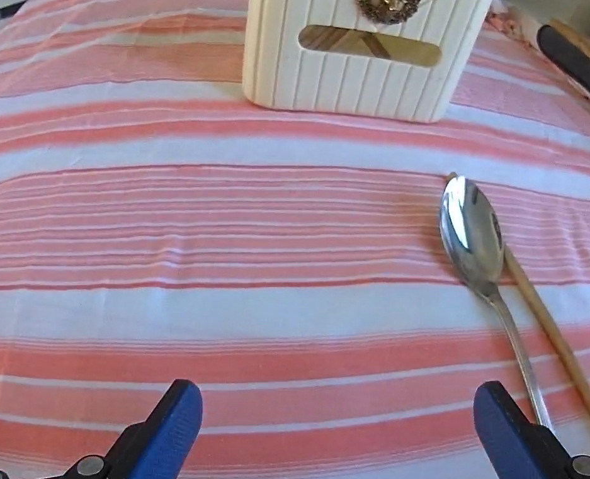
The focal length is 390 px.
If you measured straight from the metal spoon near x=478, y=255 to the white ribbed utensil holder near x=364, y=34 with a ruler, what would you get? I'd say 154 mm.
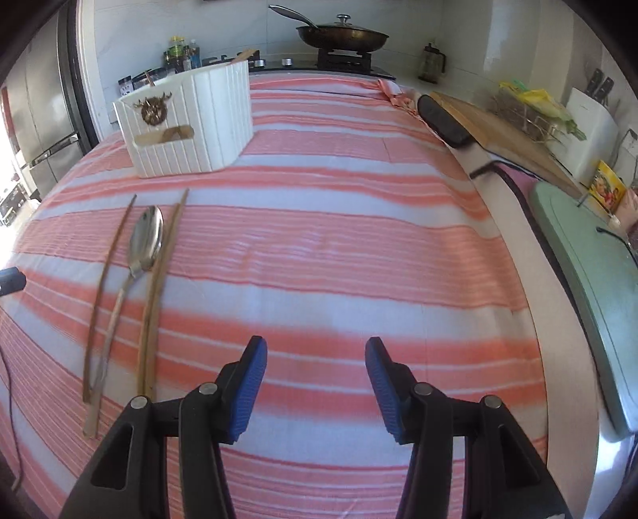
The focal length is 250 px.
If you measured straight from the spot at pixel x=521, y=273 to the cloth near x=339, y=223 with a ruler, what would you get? I'd say 171 mm.
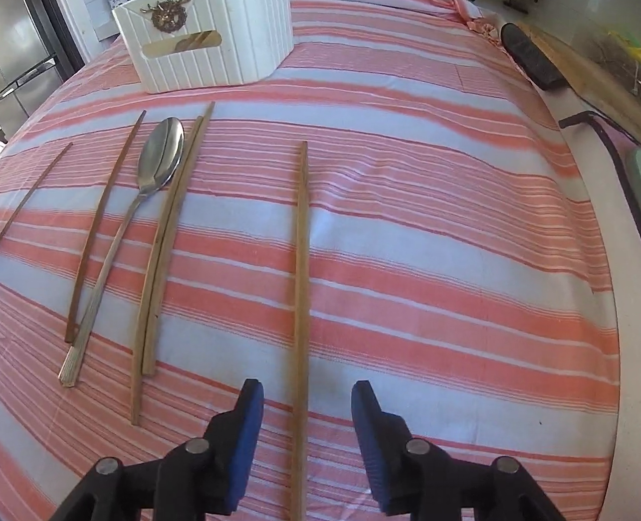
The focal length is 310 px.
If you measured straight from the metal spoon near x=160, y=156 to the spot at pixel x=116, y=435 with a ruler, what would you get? I'd say 183 mm.
